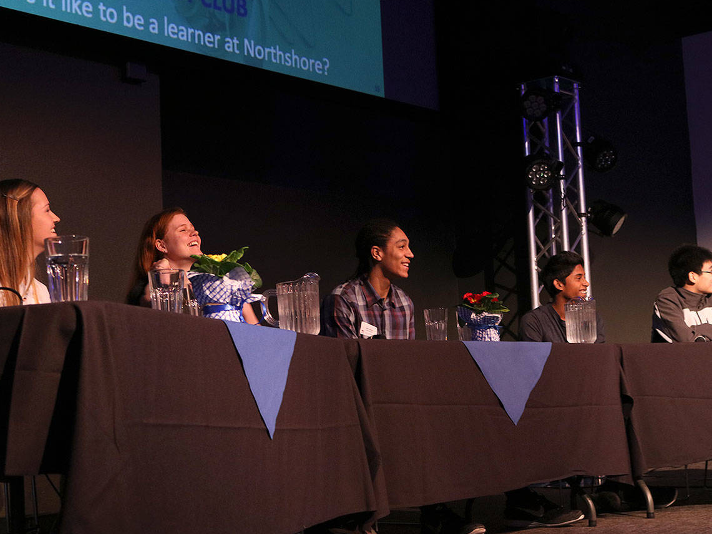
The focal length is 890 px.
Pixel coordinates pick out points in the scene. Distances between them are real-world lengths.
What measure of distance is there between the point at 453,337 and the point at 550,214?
1.15m

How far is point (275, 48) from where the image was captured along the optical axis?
182 inches

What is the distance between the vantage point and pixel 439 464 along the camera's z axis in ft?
7.67

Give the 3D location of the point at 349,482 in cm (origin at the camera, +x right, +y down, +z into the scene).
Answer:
(-1, 50, 205)

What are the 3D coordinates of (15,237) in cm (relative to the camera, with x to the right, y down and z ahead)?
(-90, -8, 235)

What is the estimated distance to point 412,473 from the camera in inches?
89.2

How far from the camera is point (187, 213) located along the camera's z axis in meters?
4.62

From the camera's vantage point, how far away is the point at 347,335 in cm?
322

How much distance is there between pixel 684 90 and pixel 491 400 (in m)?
4.90

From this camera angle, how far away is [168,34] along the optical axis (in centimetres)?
414

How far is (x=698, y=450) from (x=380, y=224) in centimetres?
141

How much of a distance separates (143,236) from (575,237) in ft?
12.4

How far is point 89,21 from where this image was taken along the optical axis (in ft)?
12.6

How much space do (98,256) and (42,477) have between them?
1.02 m

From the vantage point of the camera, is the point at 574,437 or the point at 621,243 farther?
the point at 621,243

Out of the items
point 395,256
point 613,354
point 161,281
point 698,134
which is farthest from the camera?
point 698,134

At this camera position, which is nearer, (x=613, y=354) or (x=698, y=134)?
(x=613, y=354)

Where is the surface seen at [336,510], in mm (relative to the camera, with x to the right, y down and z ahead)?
(-43, 546, 1987)

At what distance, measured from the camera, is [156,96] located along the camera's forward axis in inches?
176

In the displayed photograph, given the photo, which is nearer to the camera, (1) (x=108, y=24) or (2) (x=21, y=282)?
(2) (x=21, y=282)

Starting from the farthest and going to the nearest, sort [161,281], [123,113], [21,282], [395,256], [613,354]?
[123,113] → [395,256] → [613,354] → [21,282] → [161,281]

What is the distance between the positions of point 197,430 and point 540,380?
1.39 meters

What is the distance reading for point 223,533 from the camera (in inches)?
63.1
